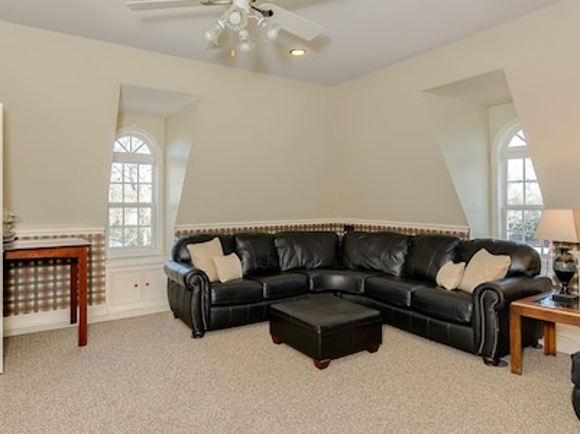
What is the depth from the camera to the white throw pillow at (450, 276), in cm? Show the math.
Opposite edges: (436, 276), (463, 276)
Actual size across the line of sight ≈ 27.0 cm
Size in pixels = 463 - 436 = 27 px
Focal length ≈ 400 px
Depth = focal length × actual size / size in pixels = 400 × 27.0 / 27 = 400.0 cm
